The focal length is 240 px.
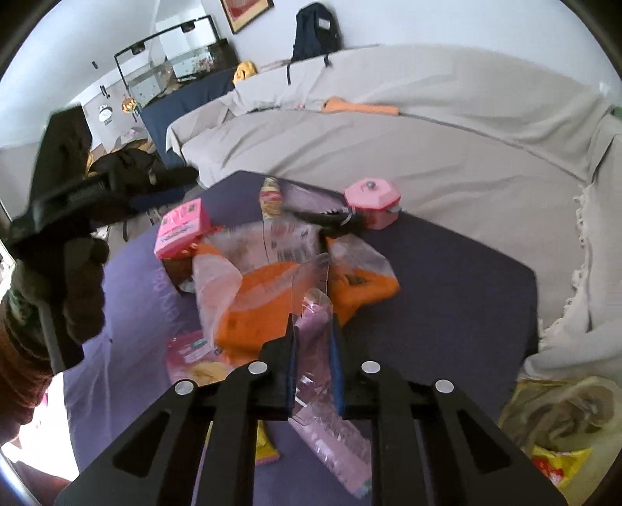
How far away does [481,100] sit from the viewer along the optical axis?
1.484 feet

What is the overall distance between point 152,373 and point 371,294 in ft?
0.745

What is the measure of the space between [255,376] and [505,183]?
0.485 m

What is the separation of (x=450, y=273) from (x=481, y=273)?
34 millimetres

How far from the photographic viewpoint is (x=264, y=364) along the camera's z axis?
0.077 metres

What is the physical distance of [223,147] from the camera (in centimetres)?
92.6

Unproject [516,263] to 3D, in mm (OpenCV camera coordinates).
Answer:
(220, 2, 190)

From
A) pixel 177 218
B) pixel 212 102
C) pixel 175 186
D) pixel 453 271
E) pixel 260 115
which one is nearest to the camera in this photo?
pixel 175 186

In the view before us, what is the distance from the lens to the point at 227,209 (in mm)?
394

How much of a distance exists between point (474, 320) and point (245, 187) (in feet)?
1.422

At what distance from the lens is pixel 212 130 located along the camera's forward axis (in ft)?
4.445

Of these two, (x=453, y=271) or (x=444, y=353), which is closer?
(x=444, y=353)

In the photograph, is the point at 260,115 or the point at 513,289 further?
the point at 260,115

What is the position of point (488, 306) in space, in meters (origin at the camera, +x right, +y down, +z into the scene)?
(0.157, 0.040, 0.169)

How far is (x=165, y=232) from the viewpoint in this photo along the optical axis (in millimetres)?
291

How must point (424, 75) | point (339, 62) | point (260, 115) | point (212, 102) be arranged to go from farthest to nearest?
point (212, 102)
point (260, 115)
point (339, 62)
point (424, 75)

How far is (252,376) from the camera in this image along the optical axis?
71 mm

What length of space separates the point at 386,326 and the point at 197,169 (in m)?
0.196

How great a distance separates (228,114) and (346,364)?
2050 millimetres

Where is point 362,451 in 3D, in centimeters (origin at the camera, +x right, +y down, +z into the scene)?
(3.0, 11.2, 10.7)

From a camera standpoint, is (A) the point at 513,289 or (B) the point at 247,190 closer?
(A) the point at 513,289

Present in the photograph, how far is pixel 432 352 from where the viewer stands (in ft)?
0.517

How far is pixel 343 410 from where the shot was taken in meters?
0.064
